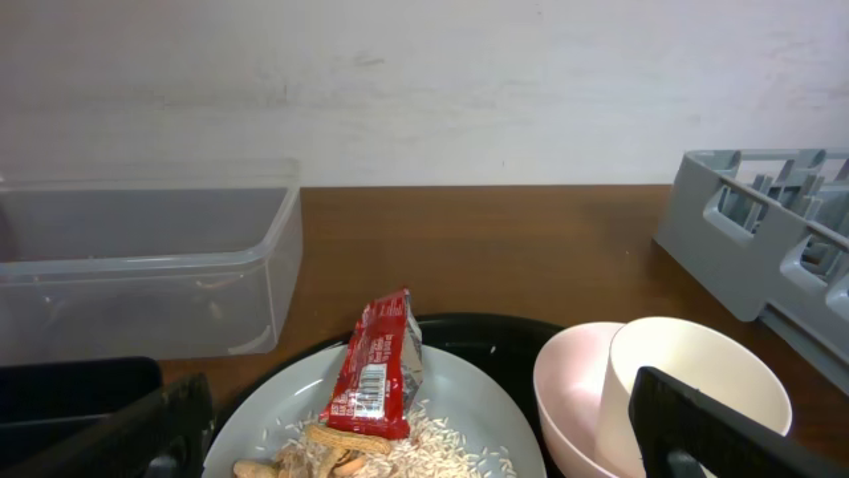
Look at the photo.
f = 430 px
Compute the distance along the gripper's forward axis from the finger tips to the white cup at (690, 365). 5.2 inches
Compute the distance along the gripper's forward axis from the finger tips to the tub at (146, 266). 6.4 inches
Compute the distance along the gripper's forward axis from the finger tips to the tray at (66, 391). 5.2 inches
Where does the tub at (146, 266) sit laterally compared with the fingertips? 6.9 inches left
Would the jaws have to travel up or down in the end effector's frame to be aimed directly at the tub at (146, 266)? Down
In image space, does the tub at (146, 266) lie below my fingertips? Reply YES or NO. NO
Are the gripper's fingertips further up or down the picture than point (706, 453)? Up
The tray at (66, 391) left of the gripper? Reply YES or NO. YES
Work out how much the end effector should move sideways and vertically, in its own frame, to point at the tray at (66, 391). 9.1 inches left, 5.3 inches down
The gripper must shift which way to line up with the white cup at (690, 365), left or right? Right
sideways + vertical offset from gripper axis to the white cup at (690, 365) 6.4 inches right, 4.4 inches down
